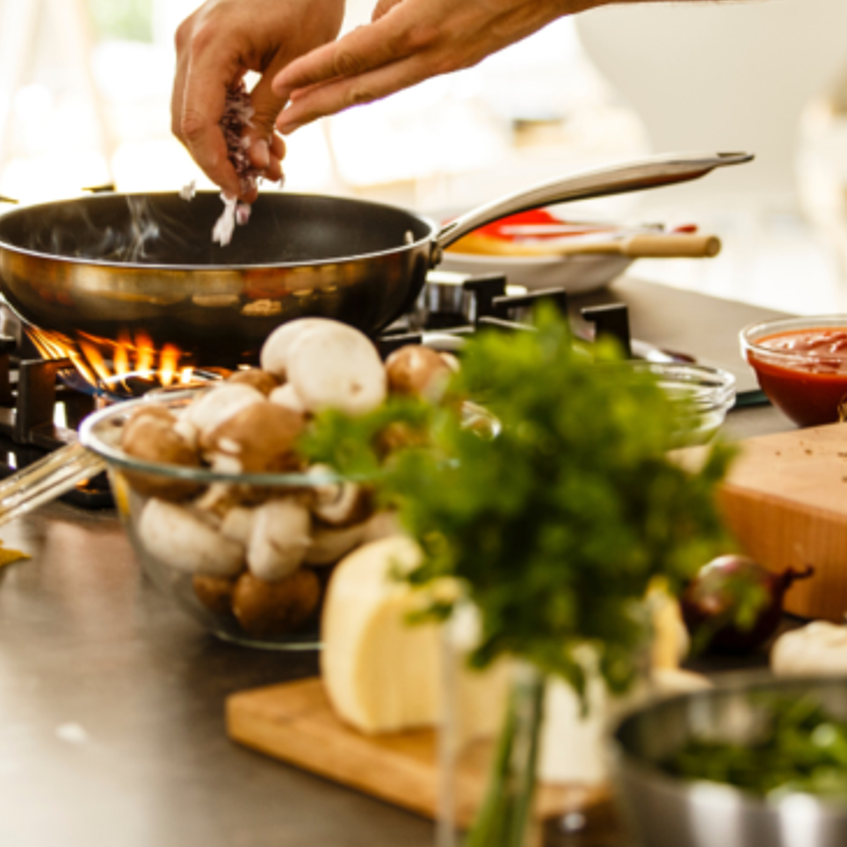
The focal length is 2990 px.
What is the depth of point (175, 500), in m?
1.437
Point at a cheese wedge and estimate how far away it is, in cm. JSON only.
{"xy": [379, 641], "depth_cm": 134.2}
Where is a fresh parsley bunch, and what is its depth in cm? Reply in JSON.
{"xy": [541, 495], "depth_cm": 113.6}
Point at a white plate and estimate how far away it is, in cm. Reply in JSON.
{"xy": [541, 270], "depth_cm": 224.3}
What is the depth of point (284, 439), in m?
1.399
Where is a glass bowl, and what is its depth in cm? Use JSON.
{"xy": [226, 527], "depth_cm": 143.1}
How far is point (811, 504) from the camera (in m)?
1.548
